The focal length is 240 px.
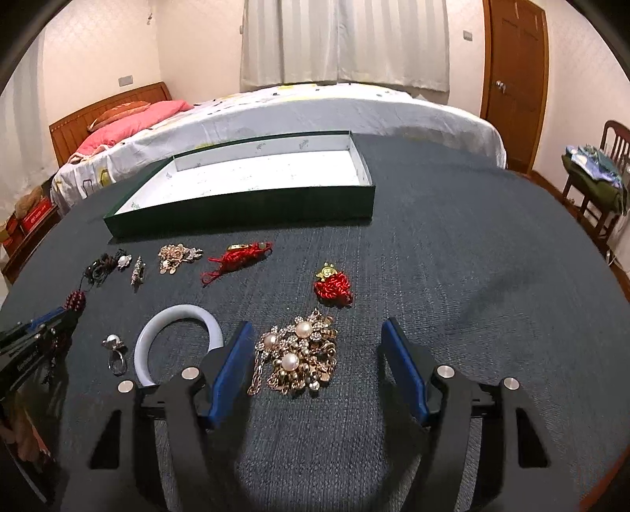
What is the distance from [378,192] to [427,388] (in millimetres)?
231

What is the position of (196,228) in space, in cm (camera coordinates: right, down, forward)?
(-12.7, -3.7, 22.7)

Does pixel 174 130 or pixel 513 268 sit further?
pixel 174 130

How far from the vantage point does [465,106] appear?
1443mm

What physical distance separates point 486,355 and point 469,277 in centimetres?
6.7

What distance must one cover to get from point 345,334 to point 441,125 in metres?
0.595

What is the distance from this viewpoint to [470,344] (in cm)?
12.3

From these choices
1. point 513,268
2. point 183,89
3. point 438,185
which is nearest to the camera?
point 513,268

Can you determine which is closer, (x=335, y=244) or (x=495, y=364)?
(x=495, y=364)

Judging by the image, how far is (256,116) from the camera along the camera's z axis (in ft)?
1.734

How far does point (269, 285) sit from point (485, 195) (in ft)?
0.959

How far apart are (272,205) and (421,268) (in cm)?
13.9

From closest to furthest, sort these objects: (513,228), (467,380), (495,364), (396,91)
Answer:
(467,380) < (495,364) < (513,228) < (396,91)

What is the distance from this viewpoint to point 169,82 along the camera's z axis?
1451mm

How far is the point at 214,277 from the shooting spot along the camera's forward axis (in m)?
0.177

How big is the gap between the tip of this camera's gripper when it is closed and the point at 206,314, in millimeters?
75

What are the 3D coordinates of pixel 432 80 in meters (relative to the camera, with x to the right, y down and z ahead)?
(0.883, -1.420, 1.311)

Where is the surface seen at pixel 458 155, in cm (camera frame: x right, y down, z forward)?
(29.0, -22.6, 40.4)

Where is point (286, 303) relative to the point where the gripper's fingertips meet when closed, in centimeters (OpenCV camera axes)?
(-2.3, -1.1, 2.9)

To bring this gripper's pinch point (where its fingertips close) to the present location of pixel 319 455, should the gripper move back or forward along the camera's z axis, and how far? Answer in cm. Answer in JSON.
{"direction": "back", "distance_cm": 4.1}

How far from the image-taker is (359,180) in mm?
270

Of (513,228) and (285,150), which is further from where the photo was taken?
(285,150)

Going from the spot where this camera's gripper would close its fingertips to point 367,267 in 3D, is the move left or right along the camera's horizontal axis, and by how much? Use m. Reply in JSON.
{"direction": "right", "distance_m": 0.035}

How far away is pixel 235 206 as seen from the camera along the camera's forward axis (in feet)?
0.694

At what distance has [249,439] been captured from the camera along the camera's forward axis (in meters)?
0.095

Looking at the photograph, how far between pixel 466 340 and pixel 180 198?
1.163 ft

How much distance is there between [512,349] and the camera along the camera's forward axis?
0.373 ft
